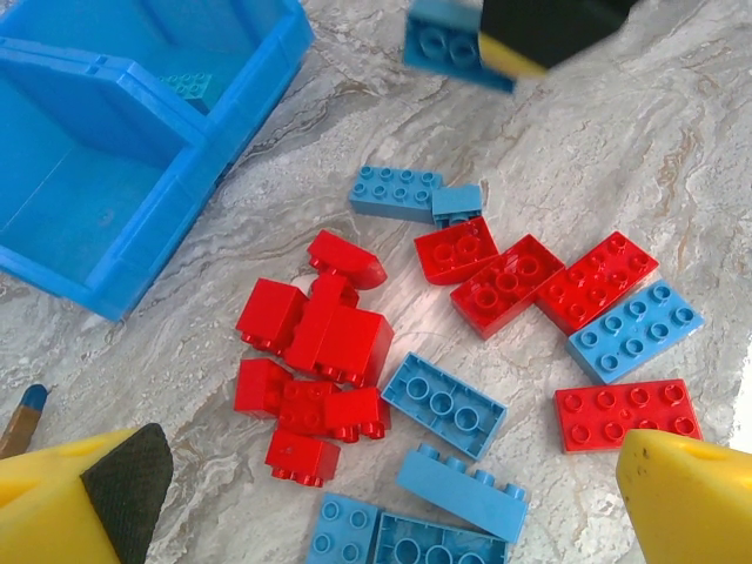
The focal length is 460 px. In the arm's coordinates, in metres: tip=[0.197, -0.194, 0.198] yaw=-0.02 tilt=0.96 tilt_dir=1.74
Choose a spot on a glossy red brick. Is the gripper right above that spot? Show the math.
Glossy red brick: pixel (596, 416)
Spot straight below the gripper: (471, 498)
Gap right in the picture ≈ 0.066 m
Gap up in the picture ≈ 0.038 m
Picture right, in the arm's axes = (cos(yaw), sin(yaw)) = (cos(-0.02), sin(-0.02)) = (1.000, -0.020)
Picture up, in the arm's axes = (-sin(yaw), cos(yaw)) = (0.020, 1.000)
Move = gap right · picture right + gap up · picture up = 0.066 · (1.000, -0.020) + 0.038 · (0.020, 1.000) = (0.067, 0.037) m
Goal = tip + move = (0.197, -0.194) + (0.067, 0.037) = (0.264, -0.157) m
Length of the move = √(0.067² + 0.037²) = 0.077 m
Lined up (within 0.02 m)? 0.077 ≥ 0.02, so no
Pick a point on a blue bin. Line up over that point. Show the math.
Blue bin: pixel (134, 100)
Spot straight below the gripper: (471, 498)
Gap right in the picture ≈ -0.207 m
Gap up in the picture ≈ 0.256 m
Picture right, in the arm's axes = (cos(yaw), sin(yaw)) = (cos(-0.02), sin(-0.02)) = (1.000, -0.020)
Picture up, in the arm's axes = (-sin(yaw), cos(yaw)) = (0.020, 1.000)
Move = gap right · picture right + gap up · picture up = -0.207 · (1.000, -0.020) + 0.256 · (0.020, 1.000) = (-0.202, 0.260) m
Goal = tip + move = (0.197, -0.194) + (-0.202, 0.260) = (-0.005, 0.066) m
Length of the move = √((-0.202)² + 0.260²) = 0.329 m
Lined up already (within 0.02 m)? 0.329 ≥ 0.02, so no
